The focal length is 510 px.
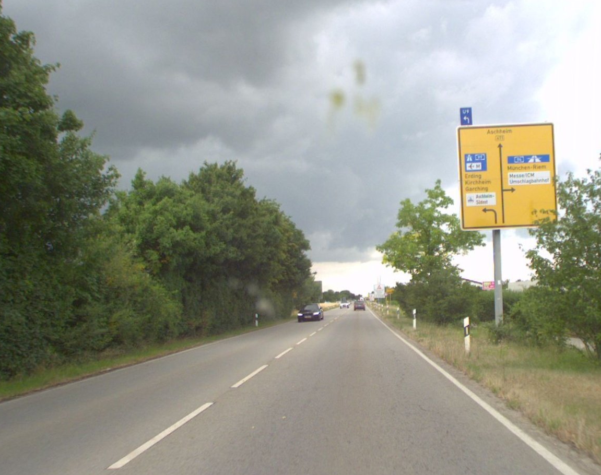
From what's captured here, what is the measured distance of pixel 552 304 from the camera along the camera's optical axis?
8.94 metres

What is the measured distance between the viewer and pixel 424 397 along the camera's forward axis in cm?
747

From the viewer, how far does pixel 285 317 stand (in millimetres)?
50929

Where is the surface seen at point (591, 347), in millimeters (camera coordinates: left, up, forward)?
(-5381, -1978, 8698)

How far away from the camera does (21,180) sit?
10677 mm

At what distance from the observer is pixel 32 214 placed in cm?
1243

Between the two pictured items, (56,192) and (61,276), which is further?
(61,276)

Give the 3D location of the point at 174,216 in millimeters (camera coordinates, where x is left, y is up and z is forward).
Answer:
(5205, 767, 22301)

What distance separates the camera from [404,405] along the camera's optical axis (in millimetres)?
6932

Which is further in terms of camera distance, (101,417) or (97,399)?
(97,399)

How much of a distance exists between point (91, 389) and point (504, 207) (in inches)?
542

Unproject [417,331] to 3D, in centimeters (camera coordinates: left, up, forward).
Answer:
(-484, -381, 2007)

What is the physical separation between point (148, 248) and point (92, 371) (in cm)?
1023

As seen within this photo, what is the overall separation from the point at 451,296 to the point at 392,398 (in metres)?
15.6

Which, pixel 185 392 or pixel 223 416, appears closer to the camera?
pixel 223 416

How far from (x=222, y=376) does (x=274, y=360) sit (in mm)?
2243

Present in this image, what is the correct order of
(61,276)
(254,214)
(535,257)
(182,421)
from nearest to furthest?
(182,421)
(535,257)
(61,276)
(254,214)

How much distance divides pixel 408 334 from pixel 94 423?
1531 centimetres

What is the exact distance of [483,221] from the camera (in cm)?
1719

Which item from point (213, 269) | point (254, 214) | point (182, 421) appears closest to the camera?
point (182, 421)

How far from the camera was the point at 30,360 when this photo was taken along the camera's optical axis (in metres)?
12.4

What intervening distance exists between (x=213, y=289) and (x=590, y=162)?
21.7 meters

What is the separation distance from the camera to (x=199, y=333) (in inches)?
1031
